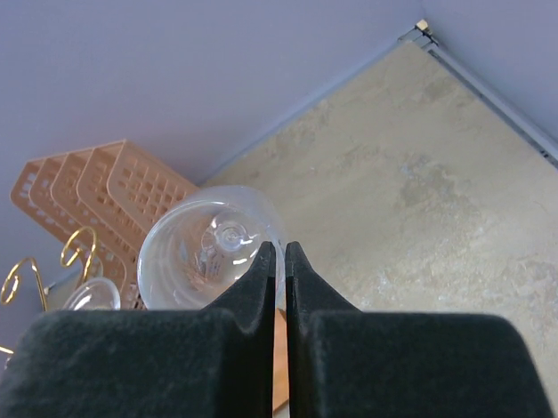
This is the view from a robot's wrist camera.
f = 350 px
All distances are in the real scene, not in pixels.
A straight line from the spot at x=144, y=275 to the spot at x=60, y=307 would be 92.0 centimetres long.
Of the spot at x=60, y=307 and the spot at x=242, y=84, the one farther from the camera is the spot at x=60, y=307.
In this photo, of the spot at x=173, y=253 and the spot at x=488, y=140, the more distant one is the spot at x=488, y=140.
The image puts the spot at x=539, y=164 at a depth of 46.3 centimetres.
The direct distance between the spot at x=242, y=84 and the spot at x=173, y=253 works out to 58.1 centimetres.
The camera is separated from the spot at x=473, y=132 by 53.0 centimetres.
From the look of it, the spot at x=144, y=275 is 16.9 centimetres from the camera.
